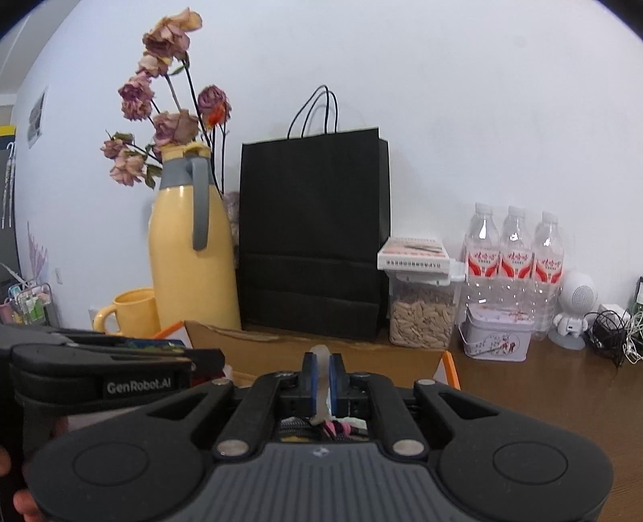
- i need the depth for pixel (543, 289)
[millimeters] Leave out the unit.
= 401
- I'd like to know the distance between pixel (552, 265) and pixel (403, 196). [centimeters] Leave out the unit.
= 29.3
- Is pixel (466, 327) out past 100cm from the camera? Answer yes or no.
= no
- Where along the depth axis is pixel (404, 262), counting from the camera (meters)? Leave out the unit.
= 0.378
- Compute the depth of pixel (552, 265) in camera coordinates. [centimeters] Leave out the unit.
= 38.5
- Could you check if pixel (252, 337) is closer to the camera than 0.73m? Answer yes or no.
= yes
